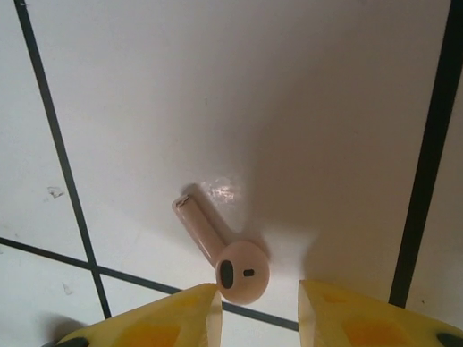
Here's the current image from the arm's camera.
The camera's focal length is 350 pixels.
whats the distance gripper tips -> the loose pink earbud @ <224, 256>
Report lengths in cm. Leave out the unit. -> 1.5
